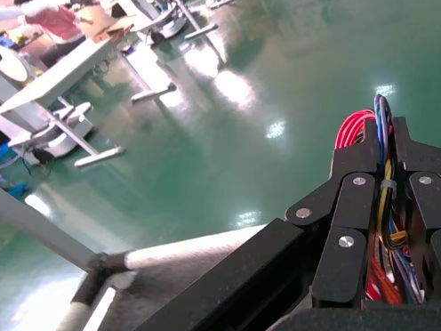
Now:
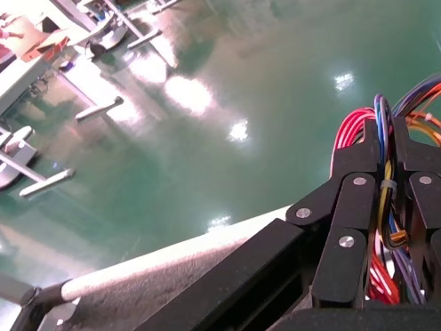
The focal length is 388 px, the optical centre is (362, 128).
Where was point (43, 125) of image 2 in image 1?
[101, 103]
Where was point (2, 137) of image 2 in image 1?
[65, 110]
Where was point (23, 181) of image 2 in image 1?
[78, 153]
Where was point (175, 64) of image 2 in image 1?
[225, 59]
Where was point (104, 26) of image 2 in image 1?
[166, 16]
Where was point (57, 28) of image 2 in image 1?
[124, 14]
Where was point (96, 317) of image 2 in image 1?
[152, 289]
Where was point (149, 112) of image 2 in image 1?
[197, 102]
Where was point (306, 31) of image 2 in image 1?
[355, 39]
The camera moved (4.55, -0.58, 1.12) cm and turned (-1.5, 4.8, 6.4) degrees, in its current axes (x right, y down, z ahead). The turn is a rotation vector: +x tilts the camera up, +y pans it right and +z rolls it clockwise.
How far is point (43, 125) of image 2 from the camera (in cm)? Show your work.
Same point in image 1: (101, 103)
Lens distortion: too large to triangulate
Depth ≈ 380.9 cm
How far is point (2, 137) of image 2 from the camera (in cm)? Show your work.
Same point in image 1: (65, 110)
Lens distortion: too large to triangulate
Depth ≈ 336.7 cm
